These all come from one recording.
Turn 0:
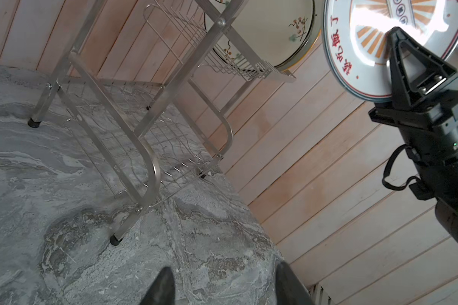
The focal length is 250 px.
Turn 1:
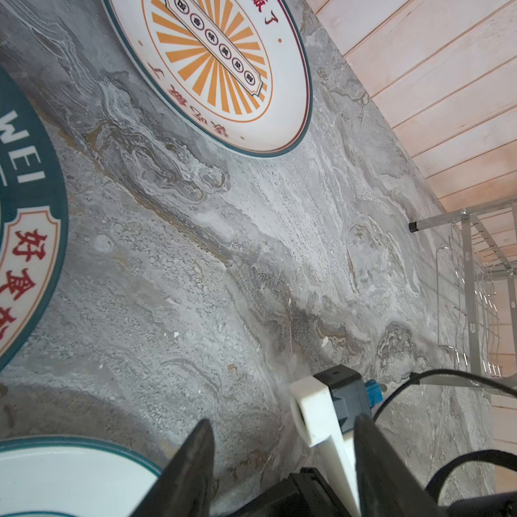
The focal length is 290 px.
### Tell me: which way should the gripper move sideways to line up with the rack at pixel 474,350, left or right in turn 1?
right

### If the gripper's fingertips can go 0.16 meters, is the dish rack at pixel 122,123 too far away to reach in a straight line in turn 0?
yes

